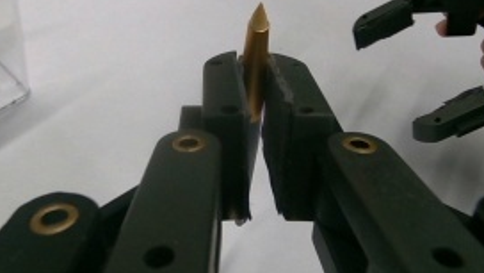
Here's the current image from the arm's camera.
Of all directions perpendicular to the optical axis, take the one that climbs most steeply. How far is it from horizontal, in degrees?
Roughly 39°.
